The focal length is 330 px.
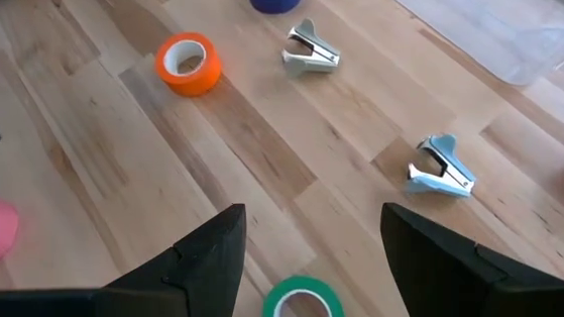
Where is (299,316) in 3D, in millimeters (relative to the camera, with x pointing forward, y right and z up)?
(257, 14, -125)

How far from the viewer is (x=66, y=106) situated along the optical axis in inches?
14.00

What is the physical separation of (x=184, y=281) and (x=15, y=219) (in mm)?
348

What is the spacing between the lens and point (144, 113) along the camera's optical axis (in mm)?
340

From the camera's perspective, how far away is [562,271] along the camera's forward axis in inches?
9.62

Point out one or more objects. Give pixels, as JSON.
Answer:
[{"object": "green tape ring", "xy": [305, 310]}, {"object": "orange ring", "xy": [189, 63]}]

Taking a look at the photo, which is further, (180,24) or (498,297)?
(180,24)

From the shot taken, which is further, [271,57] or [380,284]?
[271,57]

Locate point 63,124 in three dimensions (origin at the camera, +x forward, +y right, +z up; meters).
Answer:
(0.348, -0.233, 0.036)

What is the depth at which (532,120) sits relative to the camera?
11.30 inches

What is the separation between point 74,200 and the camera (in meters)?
0.316

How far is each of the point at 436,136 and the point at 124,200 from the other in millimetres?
285

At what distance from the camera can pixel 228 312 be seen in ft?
0.281

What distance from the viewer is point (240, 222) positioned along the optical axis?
9.3 cm

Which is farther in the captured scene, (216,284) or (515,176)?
(515,176)

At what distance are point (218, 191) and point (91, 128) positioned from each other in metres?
0.159

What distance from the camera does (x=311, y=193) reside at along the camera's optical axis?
0.290m

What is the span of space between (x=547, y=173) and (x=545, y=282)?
0.278 metres
